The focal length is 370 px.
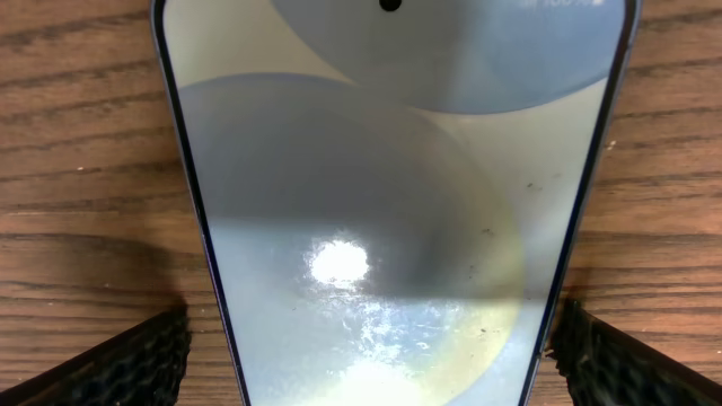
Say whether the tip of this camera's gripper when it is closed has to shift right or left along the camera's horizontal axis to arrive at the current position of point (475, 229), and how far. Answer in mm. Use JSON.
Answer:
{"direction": "right", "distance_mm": 24}

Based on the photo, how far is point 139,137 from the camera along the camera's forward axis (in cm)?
7.3

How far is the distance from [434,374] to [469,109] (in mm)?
68

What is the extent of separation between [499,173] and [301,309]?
5.2 centimetres

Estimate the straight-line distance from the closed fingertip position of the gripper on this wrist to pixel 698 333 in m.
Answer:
0.091

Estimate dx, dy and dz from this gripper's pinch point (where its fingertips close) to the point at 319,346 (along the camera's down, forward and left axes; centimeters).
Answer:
(0.2, -0.5, 0.9)

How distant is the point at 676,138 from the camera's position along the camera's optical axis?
7.3 cm

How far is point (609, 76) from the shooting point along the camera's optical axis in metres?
0.060

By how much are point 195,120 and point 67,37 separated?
0.028 meters

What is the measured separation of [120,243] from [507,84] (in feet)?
0.291

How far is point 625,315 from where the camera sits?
0.094 meters

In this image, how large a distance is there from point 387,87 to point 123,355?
7.0cm

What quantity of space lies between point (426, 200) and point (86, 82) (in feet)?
0.225

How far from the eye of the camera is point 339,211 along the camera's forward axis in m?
0.073

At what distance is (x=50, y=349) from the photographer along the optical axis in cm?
10.0

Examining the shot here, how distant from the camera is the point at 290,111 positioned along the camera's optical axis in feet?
0.211

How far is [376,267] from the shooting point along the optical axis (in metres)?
0.079

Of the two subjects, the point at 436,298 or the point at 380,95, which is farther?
the point at 436,298

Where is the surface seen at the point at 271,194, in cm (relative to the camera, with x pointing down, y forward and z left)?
(-0.2, 7.2, 1.8)

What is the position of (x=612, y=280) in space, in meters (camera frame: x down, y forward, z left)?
(0.019, 0.089, -0.061)

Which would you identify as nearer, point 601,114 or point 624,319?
point 601,114

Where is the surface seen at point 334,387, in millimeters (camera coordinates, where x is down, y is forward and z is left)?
(49, 97, 7)

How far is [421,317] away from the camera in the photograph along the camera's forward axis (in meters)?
0.086

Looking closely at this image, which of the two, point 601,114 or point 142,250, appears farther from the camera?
point 142,250
